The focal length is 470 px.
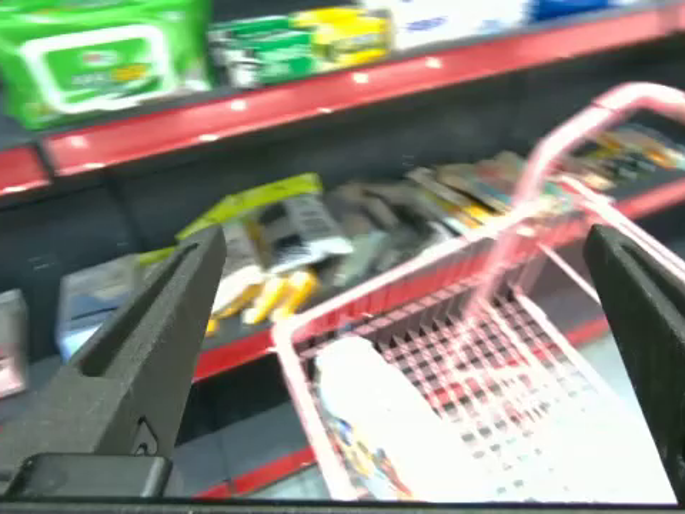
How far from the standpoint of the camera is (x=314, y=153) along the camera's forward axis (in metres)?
0.931

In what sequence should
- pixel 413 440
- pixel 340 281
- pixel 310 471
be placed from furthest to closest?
pixel 310 471 > pixel 340 281 > pixel 413 440

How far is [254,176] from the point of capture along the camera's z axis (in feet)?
3.031

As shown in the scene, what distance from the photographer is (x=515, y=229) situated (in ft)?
1.958

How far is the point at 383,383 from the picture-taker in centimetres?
50.1

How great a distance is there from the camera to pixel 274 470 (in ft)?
3.331

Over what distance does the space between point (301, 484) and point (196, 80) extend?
35.45 inches

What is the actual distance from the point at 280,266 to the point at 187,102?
34.0 cm

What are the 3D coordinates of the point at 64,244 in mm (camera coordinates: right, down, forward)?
(-519, -23, 903)

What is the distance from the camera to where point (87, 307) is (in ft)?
2.672

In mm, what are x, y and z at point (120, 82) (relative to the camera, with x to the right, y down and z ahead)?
(-216, -171, 467)

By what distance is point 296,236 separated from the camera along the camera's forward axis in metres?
0.809

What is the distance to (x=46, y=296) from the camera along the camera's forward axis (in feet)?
2.949

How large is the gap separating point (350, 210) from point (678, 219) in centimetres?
112.6

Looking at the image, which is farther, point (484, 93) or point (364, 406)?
point (484, 93)

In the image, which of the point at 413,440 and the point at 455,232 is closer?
the point at 413,440

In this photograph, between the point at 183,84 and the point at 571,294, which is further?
the point at 571,294

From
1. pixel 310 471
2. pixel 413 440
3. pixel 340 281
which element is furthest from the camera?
pixel 310 471

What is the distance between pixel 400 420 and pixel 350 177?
0.606 meters

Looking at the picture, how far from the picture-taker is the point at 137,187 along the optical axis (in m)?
0.875

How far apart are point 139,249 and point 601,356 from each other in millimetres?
1174

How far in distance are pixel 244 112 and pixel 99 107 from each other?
0.143m

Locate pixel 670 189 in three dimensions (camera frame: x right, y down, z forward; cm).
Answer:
(68.9, -14.3, 94.1)
